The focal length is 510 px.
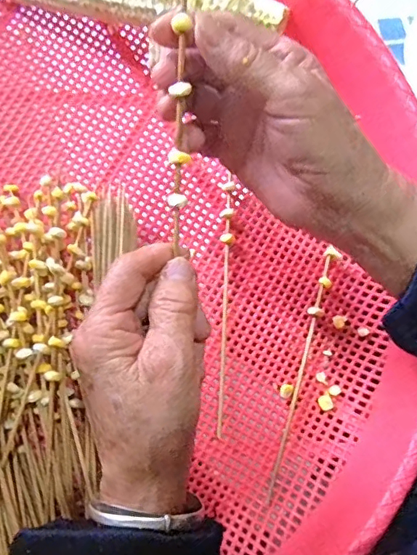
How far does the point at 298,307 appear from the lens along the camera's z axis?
367 mm

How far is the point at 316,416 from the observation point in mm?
357

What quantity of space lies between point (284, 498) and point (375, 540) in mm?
69

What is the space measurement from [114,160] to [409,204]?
0.205 metres

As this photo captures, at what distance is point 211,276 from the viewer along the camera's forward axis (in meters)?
0.360

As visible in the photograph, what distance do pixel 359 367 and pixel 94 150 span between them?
0.246 meters

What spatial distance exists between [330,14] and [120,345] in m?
0.273

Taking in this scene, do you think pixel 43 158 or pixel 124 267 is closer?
pixel 124 267

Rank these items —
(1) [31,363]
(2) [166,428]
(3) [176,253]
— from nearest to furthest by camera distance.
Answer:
(2) [166,428] → (3) [176,253] → (1) [31,363]

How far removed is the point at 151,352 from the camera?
220 millimetres

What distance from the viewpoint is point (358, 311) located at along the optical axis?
37.2cm

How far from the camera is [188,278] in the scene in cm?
24.5

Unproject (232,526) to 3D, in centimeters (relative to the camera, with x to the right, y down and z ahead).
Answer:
(1.6, 16.9, 33.7)

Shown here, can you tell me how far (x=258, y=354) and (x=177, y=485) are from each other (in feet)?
0.491

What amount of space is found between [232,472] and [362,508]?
8.6 centimetres

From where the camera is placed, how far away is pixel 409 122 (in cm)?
34.3

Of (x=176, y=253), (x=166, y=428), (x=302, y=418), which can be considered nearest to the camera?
(x=166, y=428)

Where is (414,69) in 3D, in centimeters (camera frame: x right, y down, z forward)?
(35.9, -36.2, 92.0)

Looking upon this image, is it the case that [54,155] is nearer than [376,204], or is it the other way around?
[376,204]

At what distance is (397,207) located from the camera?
0.852 ft

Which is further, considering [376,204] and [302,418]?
[302,418]

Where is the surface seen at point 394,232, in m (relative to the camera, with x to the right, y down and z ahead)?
(0.095, -0.023, 0.264)

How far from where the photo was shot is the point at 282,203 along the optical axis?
268 mm
